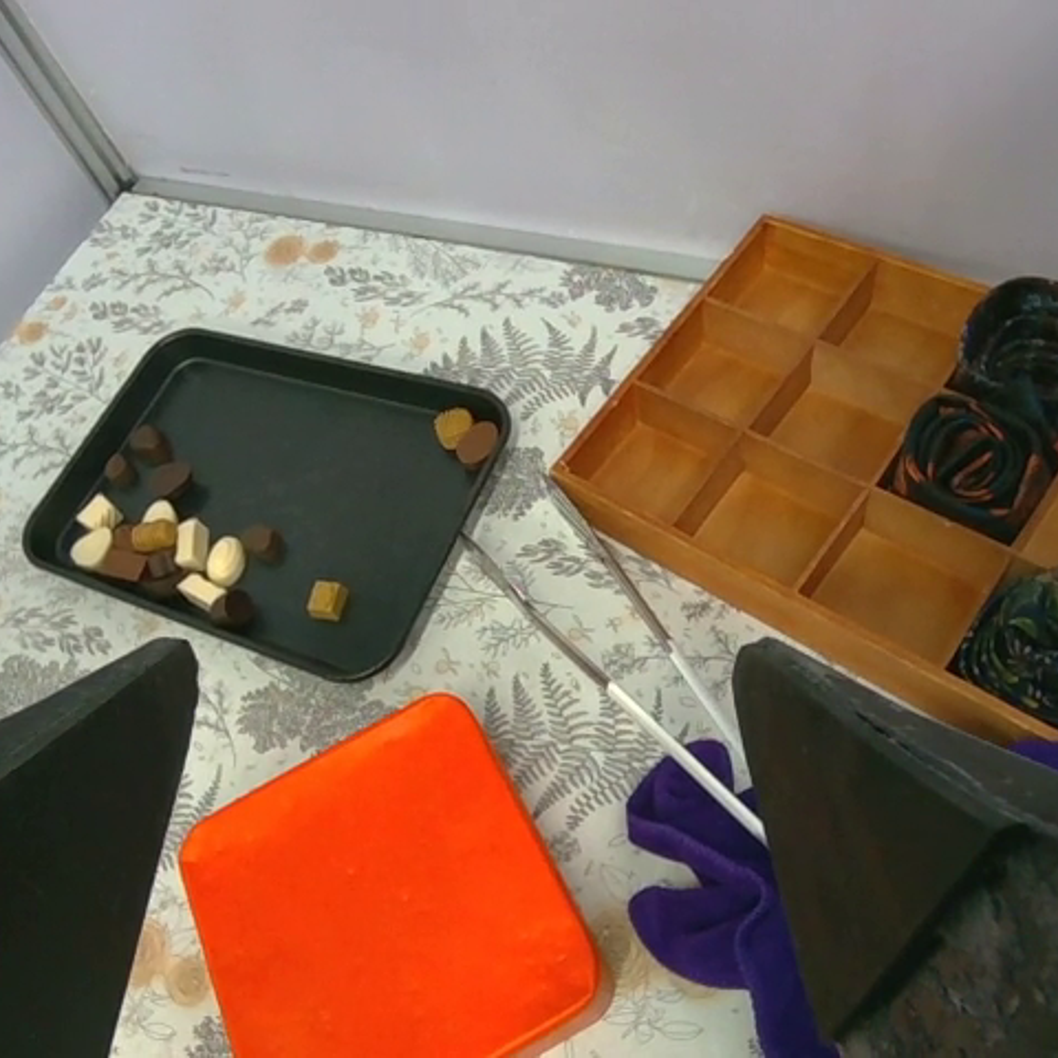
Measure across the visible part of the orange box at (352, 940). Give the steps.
True span ≈ 18.3 cm
Opposite edges: (221, 1008), (541, 844)
Span in the image = √((541 - 221)² + (1008 - 844)²) = 360 px
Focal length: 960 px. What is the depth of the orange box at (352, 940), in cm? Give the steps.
Distance = focal length × true span / span in the image = 960 × 18.3 / 360 = 48.8 cm
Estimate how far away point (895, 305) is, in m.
0.650
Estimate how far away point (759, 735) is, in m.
0.140
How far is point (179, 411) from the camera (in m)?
0.796
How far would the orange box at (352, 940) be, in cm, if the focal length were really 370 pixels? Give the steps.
Distance = focal length × true span / span in the image = 370 × 18.3 / 360 = 18.8 cm
